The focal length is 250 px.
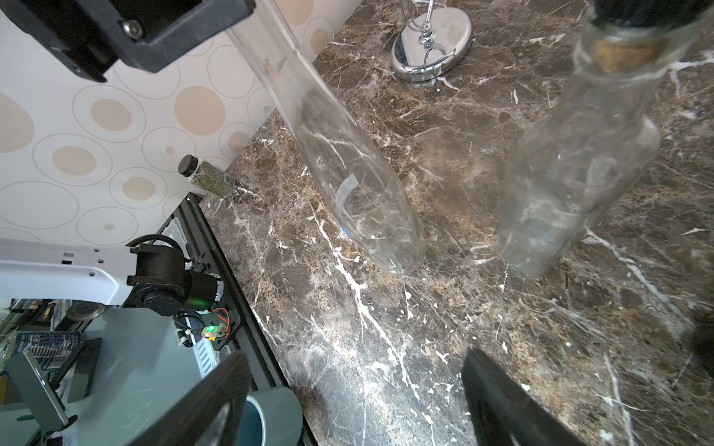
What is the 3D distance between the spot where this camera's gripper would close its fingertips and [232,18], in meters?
0.141

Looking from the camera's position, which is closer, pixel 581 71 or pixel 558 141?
pixel 581 71

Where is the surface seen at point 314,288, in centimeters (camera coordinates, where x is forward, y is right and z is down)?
(39.8, -6.6, 9.9)

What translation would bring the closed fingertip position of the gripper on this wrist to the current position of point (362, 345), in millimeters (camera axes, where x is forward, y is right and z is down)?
(239, 9, 104)

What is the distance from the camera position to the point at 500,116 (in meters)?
0.363

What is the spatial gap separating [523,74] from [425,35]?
0.178 metres

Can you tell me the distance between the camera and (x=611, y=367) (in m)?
0.231

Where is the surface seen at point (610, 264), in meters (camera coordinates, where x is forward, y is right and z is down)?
(0.256, 0.261, 0.041)

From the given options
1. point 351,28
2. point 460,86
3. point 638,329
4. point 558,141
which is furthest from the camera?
point 351,28

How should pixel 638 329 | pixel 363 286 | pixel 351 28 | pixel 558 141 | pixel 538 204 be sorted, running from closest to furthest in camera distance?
pixel 558 141 < pixel 538 204 < pixel 638 329 < pixel 363 286 < pixel 351 28

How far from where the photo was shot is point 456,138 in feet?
1.251

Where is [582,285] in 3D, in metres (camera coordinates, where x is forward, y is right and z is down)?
(0.260, 0.236, 0.062)

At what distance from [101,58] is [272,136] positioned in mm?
482

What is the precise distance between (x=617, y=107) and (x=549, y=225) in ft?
0.263

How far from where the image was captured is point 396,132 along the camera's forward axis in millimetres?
435

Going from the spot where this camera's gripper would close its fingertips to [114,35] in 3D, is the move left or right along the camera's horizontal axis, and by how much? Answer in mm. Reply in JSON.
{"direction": "left", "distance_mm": 111}

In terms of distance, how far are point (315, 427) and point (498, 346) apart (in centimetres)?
24.7

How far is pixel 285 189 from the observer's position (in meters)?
0.507

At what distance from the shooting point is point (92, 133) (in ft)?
1.611

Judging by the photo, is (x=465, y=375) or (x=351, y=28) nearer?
(x=465, y=375)

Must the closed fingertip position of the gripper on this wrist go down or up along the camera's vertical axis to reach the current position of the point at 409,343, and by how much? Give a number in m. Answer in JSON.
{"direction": "down", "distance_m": 0.091}

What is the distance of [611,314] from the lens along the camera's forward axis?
243 mm

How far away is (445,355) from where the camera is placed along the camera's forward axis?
29.0 cm

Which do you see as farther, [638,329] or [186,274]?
[186,274]

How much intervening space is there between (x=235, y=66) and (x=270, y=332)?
0.553m

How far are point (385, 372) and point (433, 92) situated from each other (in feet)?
1.354

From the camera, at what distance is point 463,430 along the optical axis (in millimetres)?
260
